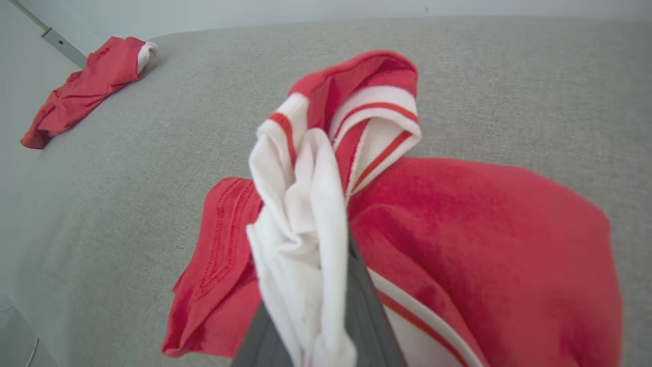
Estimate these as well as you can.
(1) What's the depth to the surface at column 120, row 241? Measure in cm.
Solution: 22.9 centimeters from the camera.
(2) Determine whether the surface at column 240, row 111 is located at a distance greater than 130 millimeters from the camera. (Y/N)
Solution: Y
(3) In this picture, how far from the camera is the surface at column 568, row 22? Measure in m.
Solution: The surface at column 568, row 22 sits about 0.209 meters away.
